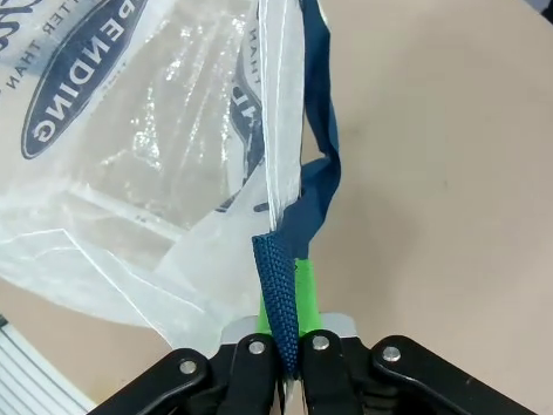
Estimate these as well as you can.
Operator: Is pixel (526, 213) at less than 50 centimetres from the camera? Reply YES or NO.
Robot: YES
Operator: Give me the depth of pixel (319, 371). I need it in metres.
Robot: 0.095 metres
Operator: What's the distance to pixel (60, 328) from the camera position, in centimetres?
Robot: 39.5 centimetres
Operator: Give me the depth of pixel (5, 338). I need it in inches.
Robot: 22.5 inches
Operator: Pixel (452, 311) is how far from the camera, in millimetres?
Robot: 352 millimetres
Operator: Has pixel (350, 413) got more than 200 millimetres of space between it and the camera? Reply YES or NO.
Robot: NO
